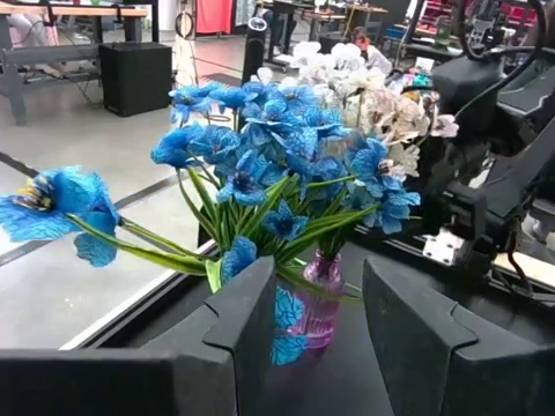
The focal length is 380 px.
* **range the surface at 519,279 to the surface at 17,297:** 1752 millimetres
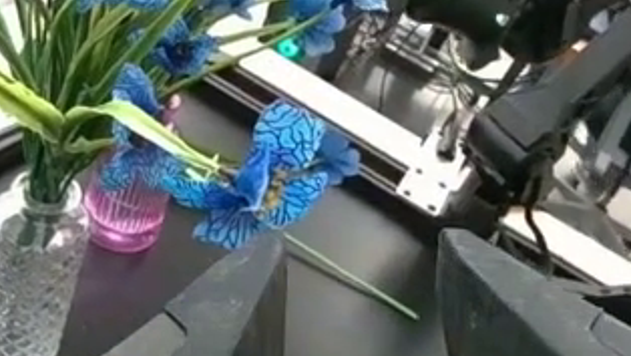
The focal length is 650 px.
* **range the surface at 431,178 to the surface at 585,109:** 190 millimetres
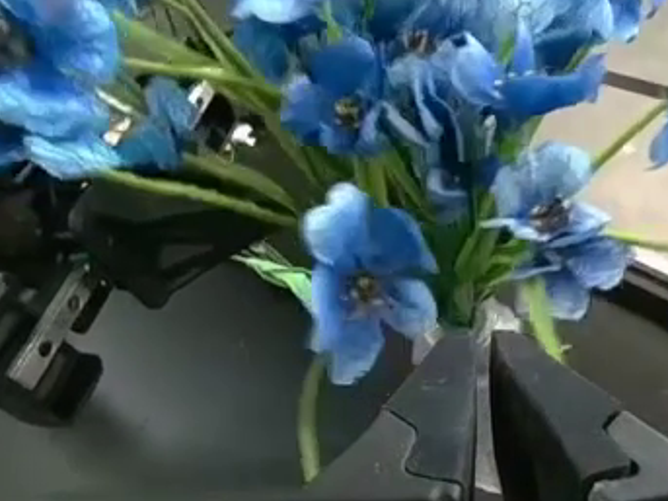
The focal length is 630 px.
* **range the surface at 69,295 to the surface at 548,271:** 181 millimetres
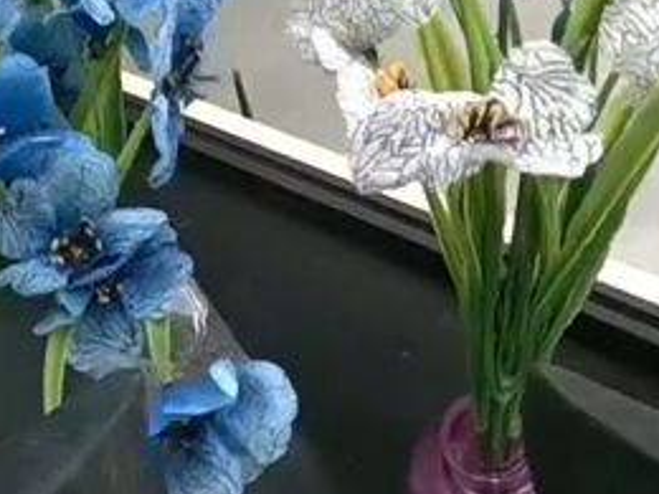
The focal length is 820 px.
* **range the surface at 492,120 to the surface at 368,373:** 284 millimetres
